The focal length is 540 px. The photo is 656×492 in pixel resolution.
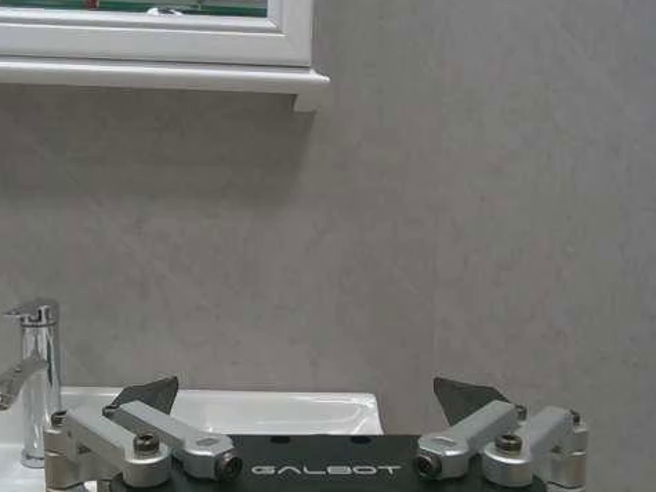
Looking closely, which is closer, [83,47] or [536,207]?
[83,47]

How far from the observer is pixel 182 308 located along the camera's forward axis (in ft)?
2.230

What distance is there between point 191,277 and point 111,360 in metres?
0.151

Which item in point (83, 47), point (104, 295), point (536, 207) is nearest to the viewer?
point (83, 47)

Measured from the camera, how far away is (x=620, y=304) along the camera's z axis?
0.755 metres

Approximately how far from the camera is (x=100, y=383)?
2.194 ft

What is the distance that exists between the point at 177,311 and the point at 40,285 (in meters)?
0.178

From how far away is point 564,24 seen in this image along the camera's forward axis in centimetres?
73.3

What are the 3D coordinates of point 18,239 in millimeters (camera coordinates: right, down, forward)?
(-394, -8, 650)

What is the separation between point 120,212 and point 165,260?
3.27 inches

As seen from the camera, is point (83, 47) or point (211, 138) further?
point (211, 138)

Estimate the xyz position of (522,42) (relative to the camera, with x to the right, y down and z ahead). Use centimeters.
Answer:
(25.1, -26.4, 72.7)

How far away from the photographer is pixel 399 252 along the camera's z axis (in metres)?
0.716

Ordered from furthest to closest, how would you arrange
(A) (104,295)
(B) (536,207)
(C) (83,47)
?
(B) (536,207)
(A) (104,295)
(C) (83,47)

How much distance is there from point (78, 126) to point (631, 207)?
0.732 meters

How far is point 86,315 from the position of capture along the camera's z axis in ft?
2.178

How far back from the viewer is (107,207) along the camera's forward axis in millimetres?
663

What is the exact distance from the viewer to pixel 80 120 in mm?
656

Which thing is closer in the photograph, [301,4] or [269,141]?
[301,4]

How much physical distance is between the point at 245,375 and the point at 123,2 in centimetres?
47.1

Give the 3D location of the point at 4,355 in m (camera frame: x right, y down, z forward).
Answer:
(-0.417, 0.142, 0.652)

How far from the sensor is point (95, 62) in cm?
55.5

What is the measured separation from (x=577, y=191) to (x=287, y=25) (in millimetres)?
439
